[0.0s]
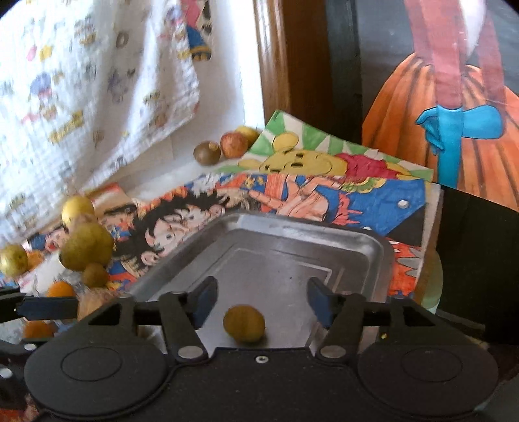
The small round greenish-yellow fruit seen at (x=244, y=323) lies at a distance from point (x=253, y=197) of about 20 centimetres.
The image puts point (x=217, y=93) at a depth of 50 centimetres.
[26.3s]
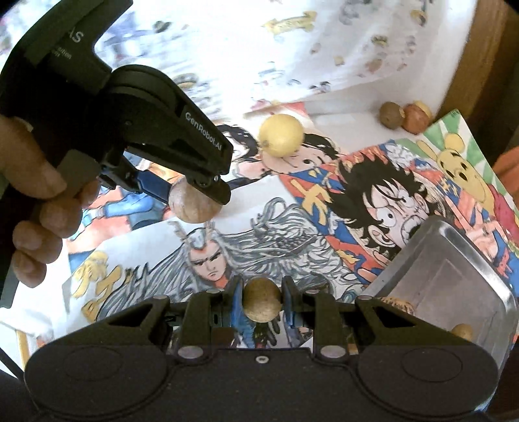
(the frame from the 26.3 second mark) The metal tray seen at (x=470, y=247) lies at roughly 23 centimetres from the camera.
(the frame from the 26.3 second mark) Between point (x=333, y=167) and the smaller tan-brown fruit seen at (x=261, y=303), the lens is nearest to the smaller tan-brown fruit seen at (x=261, y=303).
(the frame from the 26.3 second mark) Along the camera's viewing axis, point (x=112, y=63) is 17 centimetres out.
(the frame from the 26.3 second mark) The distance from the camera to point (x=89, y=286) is 16 centimetres.
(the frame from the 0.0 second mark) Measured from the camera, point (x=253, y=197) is 33 centimetres away.
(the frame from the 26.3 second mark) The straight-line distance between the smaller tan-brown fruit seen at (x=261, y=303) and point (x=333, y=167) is 23 centimetres.
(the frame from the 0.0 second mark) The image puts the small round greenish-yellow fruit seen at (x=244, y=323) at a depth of 15 centimetres.
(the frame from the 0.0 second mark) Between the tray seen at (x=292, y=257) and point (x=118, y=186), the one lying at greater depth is point (x=118, y=186).
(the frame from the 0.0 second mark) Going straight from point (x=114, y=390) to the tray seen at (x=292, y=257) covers 20 centimetres.
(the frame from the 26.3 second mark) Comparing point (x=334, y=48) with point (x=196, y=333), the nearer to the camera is point (x=196, y=333).
